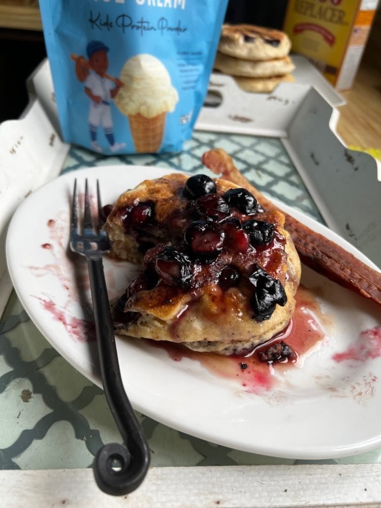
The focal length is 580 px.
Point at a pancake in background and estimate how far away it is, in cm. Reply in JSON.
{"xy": [253, 66], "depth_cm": 63.4}
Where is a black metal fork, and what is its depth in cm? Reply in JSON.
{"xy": [108, 361], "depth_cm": 27.9}
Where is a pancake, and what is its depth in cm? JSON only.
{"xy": [202, 265], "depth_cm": 31.2}
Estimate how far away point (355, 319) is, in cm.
34.1
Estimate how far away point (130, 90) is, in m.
0.446
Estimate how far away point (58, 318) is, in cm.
30.1
